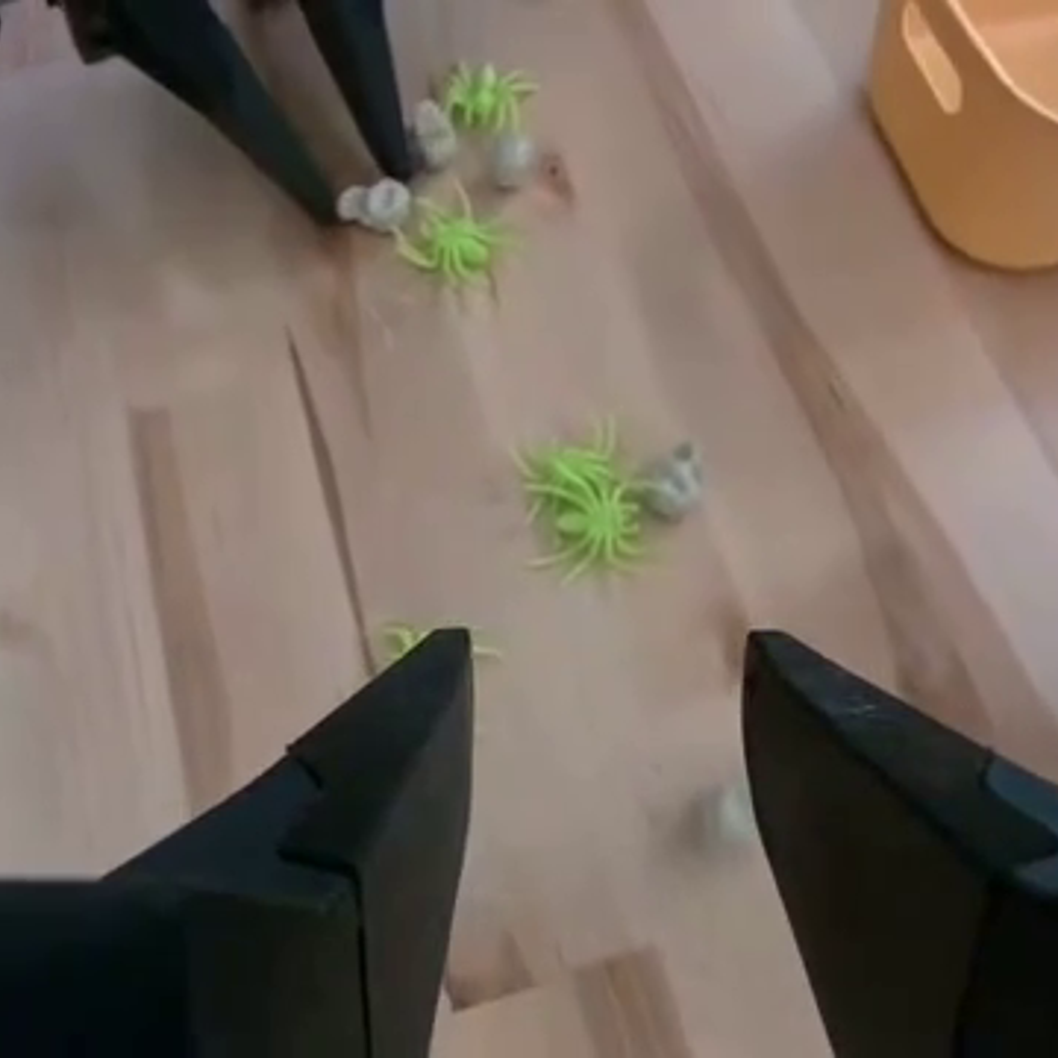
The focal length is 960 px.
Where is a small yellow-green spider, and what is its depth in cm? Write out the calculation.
Location: (489, 92)
Endpoints: (444, 93), (520, 101)
Span in pixels = sqrt((520 - 444)^2 + (101 - 93)^2) = 76 px
Real span ≈ 2.3 cm
Depth = focal length * real span / span in pixels = 960 * 2.3 / 76 = 29.1 cm
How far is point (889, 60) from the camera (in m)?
0.255
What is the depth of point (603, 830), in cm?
20.3
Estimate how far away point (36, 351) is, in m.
0.247
